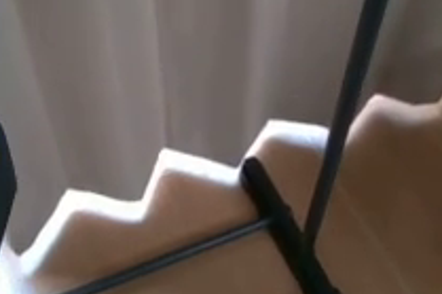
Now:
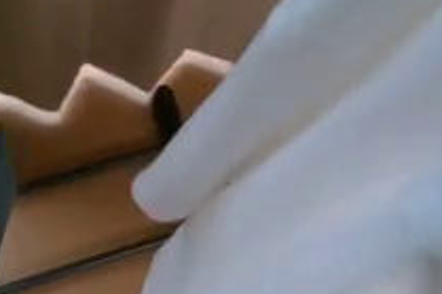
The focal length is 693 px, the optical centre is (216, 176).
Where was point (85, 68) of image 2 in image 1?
[165, 153]
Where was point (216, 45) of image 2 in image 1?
[302, 109]
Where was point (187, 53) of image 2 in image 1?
[272, 124]
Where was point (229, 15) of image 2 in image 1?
[310, 69]
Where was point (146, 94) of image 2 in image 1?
[234, 170]
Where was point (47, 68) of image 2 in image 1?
[118, 138]
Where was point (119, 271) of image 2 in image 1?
out of view
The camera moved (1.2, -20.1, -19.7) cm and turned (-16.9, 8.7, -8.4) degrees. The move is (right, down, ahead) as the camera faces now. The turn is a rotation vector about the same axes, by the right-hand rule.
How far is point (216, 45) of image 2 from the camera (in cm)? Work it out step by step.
Same point in image 1: (302, 109)
Lens distortion: small
With the camera's turn undone = (302, 109) rotated by (16.9, -8.7, 8.4) degrees = (224, -101)
Shift in y = -101 - 45 = -146 px
Pixels from centre = -101 - 176 = -277 px
Depth = (focal length · move down - pixels from centre · move ahead) / shift = (693 · (-20.1) - (-277) · (-19.7)) / (-146) = (-13929.3 - 5456.9) / (-146) = -19386.2 / (-146) = 132.8 cm
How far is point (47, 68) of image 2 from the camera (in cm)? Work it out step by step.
Same point in image 1: (118, 138)
Lens distortion: small
With the camera's turn undone = (118, 138) rotated by (16.9, -8.7, 8.4) degrees = (20, -106)
Shift in y = -106 - 68 = -174 px
Pixels from centre = -106 - 176 = -282 px
Depth = (focal length · move down - pixels from centre · move ahead) / shift = (693 · (-20.1) - (-282) · (-19.7)) / (-174) = (-13929.3 - 5555.4) / (-174) = -19484.7 / (-174) = 112.0 cm
